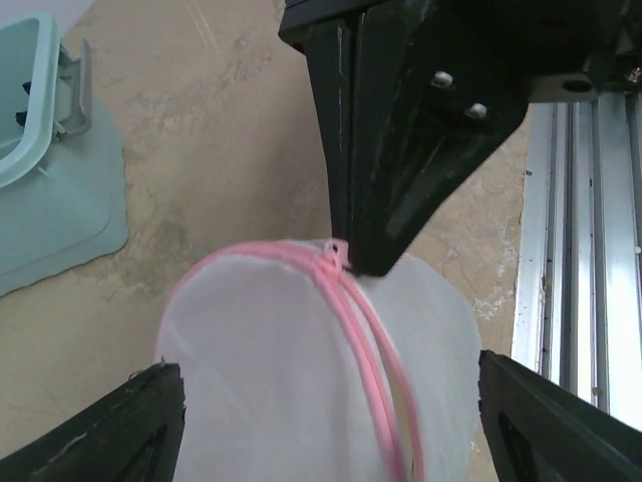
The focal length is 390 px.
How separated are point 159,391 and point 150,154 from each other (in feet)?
1.391

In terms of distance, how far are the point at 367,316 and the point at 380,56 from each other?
0.076 metres

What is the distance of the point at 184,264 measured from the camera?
36.6cm

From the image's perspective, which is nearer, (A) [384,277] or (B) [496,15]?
(B) [496,15]

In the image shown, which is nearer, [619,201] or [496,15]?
[496,15]

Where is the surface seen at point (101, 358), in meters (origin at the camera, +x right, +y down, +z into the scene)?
(-0.190, 0.100, 0.334)

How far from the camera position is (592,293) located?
289mm

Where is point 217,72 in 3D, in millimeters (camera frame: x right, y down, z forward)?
(-137, -220, 506)

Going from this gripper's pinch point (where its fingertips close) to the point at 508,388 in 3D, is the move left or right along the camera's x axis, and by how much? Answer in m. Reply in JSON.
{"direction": "right", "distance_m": 0.036}

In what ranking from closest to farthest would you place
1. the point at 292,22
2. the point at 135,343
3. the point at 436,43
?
the point at 436,43 → the point at 292,22 → the point at 135,343

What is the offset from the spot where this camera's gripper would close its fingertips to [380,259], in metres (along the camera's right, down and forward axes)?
(0.018, -0.028, 0.035)

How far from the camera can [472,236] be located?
1.072 ft

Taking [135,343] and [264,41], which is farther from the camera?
[264,41]

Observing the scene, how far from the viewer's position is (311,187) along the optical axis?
38.4 centimetres

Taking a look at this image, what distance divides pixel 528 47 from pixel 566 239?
0.815 ft

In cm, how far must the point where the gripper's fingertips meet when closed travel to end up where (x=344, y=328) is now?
2.6

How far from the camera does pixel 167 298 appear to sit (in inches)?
13.86

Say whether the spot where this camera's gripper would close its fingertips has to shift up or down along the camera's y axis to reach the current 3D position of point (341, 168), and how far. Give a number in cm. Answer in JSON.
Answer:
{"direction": "up", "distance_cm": 5.7}

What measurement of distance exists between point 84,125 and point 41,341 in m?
0.202

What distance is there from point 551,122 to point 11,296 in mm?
556

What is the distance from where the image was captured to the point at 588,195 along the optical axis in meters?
0.328

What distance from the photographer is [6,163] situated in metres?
0.255

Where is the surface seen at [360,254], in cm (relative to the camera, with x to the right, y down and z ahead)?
(1.2, 0.4, 12.7)

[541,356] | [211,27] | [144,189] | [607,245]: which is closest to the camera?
[541,356]

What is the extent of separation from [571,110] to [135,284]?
449 millimetres

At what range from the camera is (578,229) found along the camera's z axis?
0.315 m

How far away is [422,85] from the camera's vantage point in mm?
107
